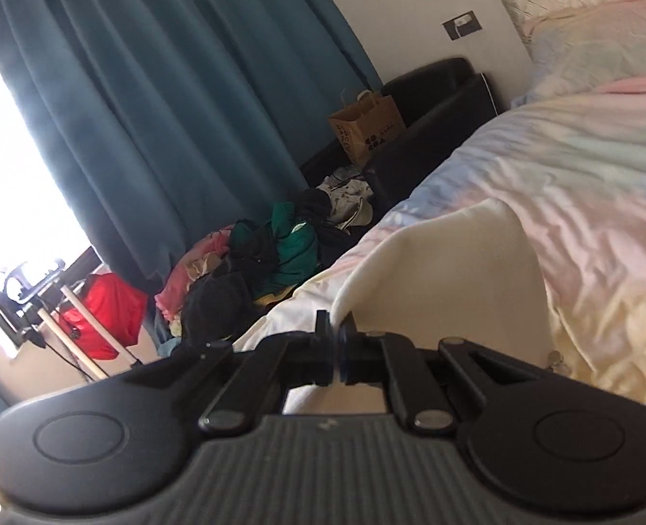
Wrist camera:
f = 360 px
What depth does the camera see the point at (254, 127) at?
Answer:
154.5 centimetres.
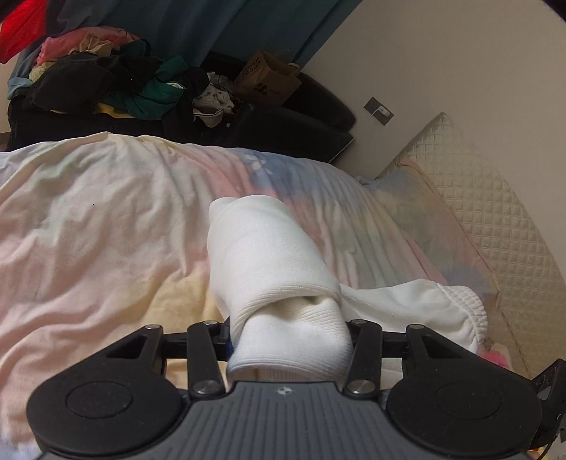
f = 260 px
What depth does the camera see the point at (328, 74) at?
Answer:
136.8 centimetres.
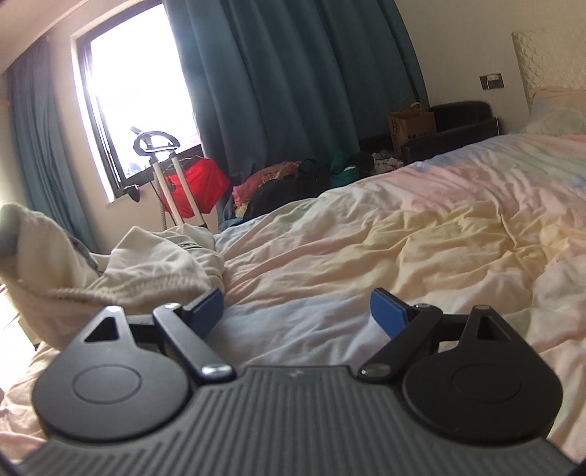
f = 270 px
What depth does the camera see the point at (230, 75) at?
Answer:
148.9 centimetres.
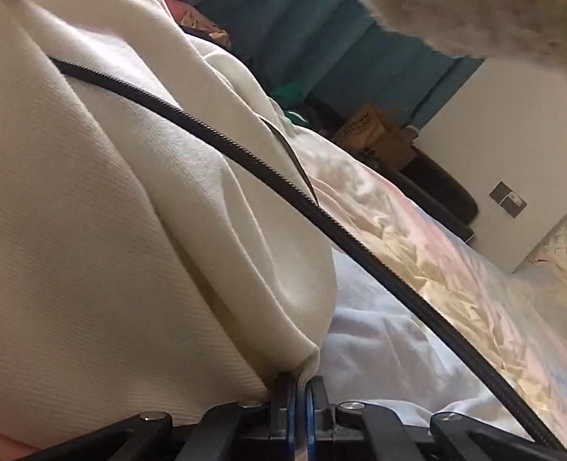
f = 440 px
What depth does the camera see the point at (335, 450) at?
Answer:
9.3 centimetres.
